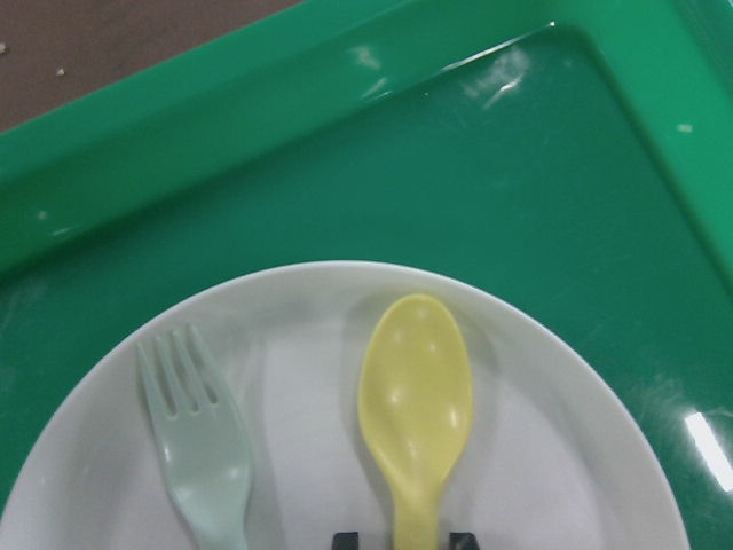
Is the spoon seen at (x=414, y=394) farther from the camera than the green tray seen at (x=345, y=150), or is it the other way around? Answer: The green tray.
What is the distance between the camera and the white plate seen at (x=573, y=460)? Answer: Roughly 153 millimeters.
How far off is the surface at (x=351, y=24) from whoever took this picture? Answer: Roughly 152 millimeters.
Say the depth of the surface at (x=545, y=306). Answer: Roughly 169 millimeters.
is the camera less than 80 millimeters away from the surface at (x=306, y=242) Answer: No.
